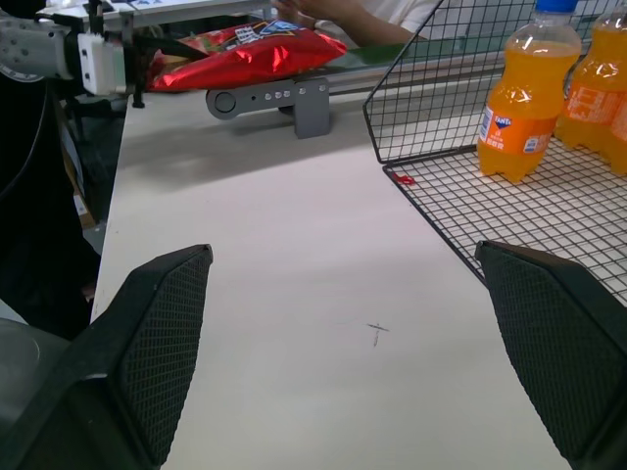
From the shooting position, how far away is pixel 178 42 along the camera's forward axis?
1.419ft

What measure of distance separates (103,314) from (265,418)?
18.1 cm

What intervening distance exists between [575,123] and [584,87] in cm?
4.1

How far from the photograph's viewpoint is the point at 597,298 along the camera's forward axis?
6.7 centimetres

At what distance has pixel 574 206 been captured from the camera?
14.64 inches

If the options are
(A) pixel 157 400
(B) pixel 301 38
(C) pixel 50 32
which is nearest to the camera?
(A) pixel 157 400

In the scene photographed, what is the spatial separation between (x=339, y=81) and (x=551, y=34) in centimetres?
22.8

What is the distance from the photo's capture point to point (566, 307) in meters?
0.07

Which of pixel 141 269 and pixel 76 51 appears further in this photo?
pixel 76 51

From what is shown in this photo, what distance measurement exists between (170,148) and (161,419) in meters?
0.49

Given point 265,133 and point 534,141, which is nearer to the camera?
point 534,141

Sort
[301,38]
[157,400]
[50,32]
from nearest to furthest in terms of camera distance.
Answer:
[157,400], [50,32], [301,38]

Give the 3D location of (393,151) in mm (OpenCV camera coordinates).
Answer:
(104, -102, 476)

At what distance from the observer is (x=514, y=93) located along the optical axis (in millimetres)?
367

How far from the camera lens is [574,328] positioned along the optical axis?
0.219ft

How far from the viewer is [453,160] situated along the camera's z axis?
1.497 feet

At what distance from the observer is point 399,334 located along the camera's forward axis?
265 mm

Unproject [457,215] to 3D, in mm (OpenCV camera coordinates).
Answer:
(140, -17, 366)

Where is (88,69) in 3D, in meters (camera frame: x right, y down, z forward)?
(-0.204, -0.154, 0.358)

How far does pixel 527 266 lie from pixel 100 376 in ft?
0.26

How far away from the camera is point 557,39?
0.34m

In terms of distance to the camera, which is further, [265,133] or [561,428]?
[265,133]

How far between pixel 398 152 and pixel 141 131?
36.5 centimetres
